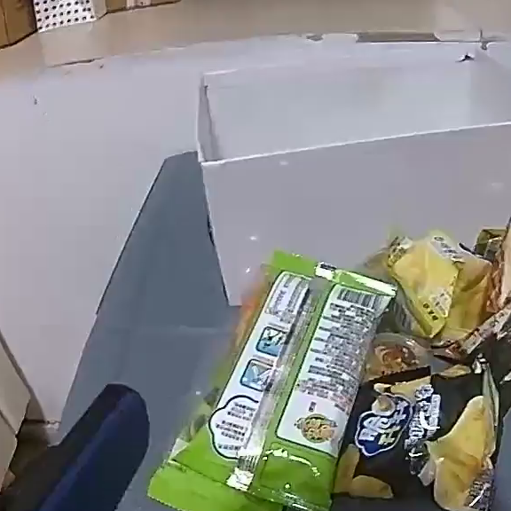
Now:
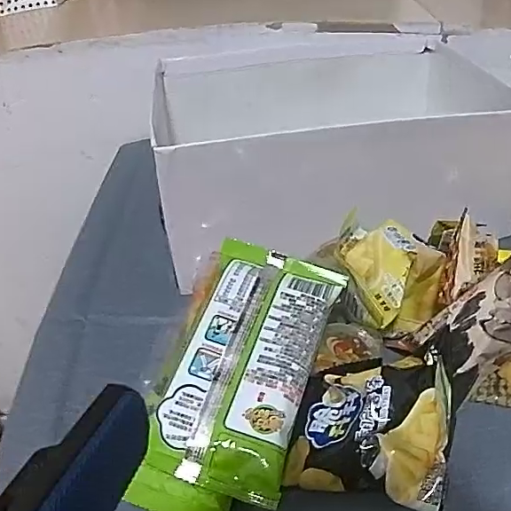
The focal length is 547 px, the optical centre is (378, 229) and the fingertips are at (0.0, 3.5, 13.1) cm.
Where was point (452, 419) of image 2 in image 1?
[500, 425]
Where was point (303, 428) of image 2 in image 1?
[353, 437]
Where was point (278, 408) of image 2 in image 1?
[329, 417]
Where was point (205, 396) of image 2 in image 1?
[257, 406]
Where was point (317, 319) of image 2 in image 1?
[366, 330]
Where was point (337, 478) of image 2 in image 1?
[386, 485]
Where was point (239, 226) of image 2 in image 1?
[288, 238]
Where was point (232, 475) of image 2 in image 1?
[284, 483]
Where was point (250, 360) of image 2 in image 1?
[301, 371]
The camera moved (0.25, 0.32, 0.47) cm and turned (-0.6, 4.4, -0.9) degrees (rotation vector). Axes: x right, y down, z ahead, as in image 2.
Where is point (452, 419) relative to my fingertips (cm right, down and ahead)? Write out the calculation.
In image 1: (500, 425)
Lens distortion: too large to triangulate
Estimated depth ~ 30.1 cm
Right of the camera ~ 4.3 cm
Down from the camera ~ 11.0 cm
From the fingertips = (right, down, depth) - fingertips = (4.3, 11.0, 30.1) - (0.0, 3.5, 13.1) = (4.3, 7.5, 17.0) cm
Between the fingers? no
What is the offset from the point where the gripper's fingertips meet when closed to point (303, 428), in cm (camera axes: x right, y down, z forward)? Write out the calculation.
In image 1: (353, 437)
Lens distortion: too large to triangulate
Estimated depth ~ 26.2 cm
Right of the camera ~ -3.8 cm
Down from the camera ~ 10.1 cm
From the fingertips = (right, down, depth) - fingertips = (-3.8, 10.1, 26.2) - (0.0, 3.5, 13.1) = (-3.8, 6.6, 13.1) cm
Between the fingers? no
